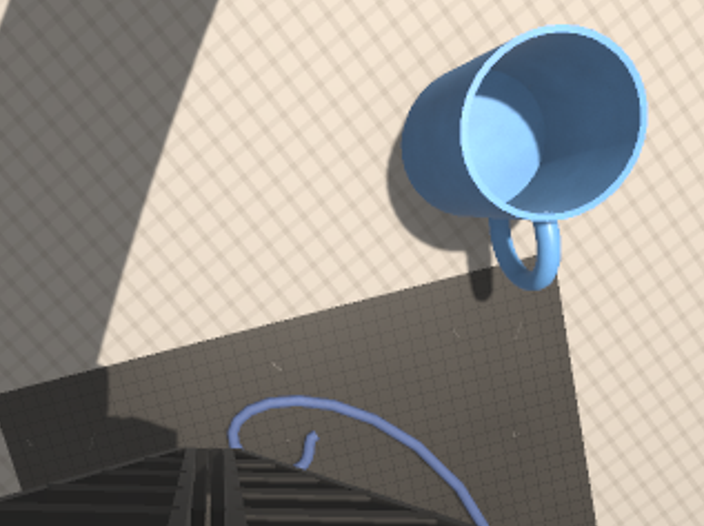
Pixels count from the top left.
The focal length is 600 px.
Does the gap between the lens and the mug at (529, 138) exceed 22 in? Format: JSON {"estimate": false}
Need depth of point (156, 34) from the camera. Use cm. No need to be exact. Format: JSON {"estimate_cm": 31}
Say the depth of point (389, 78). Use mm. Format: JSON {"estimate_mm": 342}
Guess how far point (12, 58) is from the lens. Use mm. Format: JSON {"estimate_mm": 291}
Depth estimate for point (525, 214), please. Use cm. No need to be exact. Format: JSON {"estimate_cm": 29}
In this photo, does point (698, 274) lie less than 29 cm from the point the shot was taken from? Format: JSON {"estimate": false}
